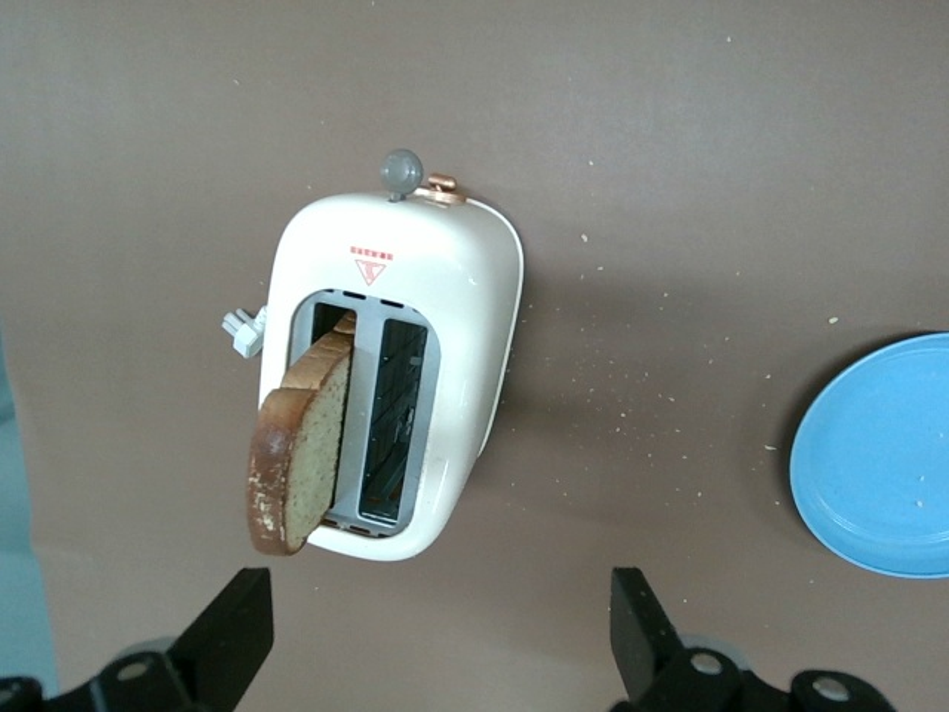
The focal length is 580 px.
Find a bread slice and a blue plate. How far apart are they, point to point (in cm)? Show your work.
Bread slice: pixel (298, 436), depth ≈ 27.5 cm
Blue plate: pixel (871, 441), depth ≈ 44.4 cm
Difference in the image plane ≈ 39.3 cm
Depth difference = 44.4 − 27.5 = 16.9 cm
Total distance = √(difference in the image plane² + depth difference²) = √(39.3² + 16.9²) = 42.8 cm
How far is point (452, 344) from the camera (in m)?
0.31
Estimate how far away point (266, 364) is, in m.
0.34
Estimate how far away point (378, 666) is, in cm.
59.9
